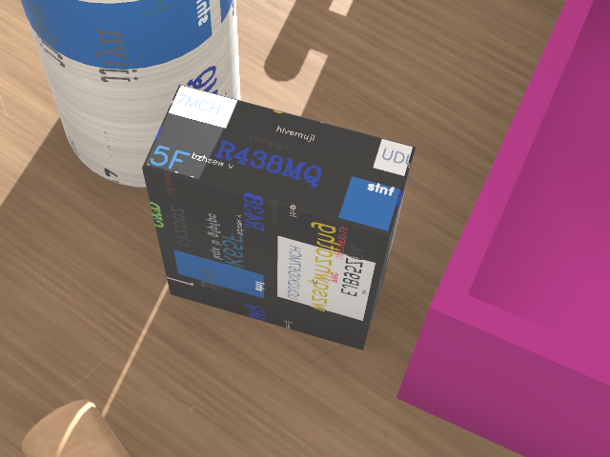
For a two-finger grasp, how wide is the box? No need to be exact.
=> To fit around the box, the fingers should spread 0.07 m.
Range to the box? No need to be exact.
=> The distance between the lens and the box is 0.26 m.
